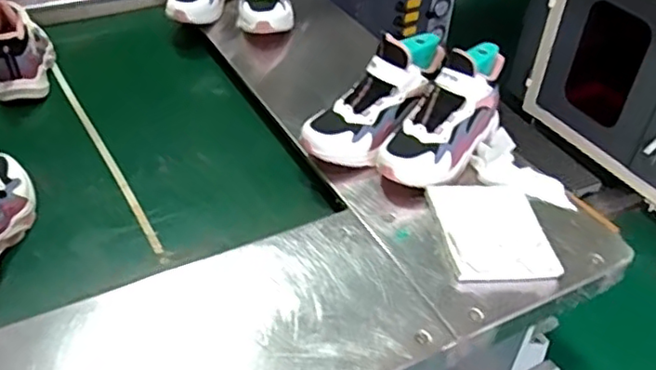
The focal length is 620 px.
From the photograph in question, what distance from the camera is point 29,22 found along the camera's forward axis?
1046mm

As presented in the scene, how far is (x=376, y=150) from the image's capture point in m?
0.871

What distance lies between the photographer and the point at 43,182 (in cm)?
87.2

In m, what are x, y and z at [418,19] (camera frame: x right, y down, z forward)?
(0.299, -0.544, 2.060)

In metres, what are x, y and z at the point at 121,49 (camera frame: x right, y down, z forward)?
(-0.406, -0.266, 1.226)

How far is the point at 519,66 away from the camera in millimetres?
2218

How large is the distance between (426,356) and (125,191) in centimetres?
47.8

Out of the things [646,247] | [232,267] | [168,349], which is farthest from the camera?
[646,247]

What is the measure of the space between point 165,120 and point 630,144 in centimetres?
140.1

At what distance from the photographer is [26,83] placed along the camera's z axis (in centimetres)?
101.6

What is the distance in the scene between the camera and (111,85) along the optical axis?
1221 mm

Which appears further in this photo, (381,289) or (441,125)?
(441,125)

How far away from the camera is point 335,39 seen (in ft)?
6.343

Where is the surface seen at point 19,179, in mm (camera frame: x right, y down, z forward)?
(-407, -7, 821)

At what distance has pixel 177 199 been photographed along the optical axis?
87.9cm

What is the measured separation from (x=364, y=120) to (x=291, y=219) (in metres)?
0.177

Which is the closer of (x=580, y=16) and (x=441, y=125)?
(x=441, y=125)

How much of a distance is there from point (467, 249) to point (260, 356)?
0.281m

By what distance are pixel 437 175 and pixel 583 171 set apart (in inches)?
67.01

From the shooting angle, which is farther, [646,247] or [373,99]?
[646,247]

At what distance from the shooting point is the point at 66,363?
2.116ft

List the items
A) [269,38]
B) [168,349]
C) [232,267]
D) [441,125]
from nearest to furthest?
1. [168,349]
2. [232,267]
3. [441,125]
4. [269,38]

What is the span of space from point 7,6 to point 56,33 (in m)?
0.243
